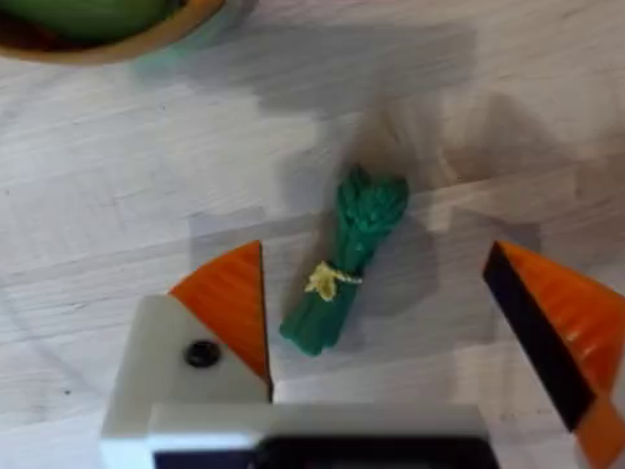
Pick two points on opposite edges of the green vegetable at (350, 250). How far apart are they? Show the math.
Physical span ≈ 9.4 cm
Edges: (307, 354), (380, 178)
Apparent span = √((380 - 307)² + (354 - 178)²) = 191 px
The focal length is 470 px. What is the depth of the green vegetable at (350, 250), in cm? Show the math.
Depth = focal length · physical span / apparent span = 470 · 9.4 / 191 = 23.1 cm
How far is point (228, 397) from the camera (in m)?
0.107
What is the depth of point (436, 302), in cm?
25.6
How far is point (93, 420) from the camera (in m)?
0.280
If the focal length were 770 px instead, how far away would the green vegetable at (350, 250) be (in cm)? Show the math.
Depth = focal length · physical span / apparent span = 770 · 9.4 / 191 = 37.9 cm
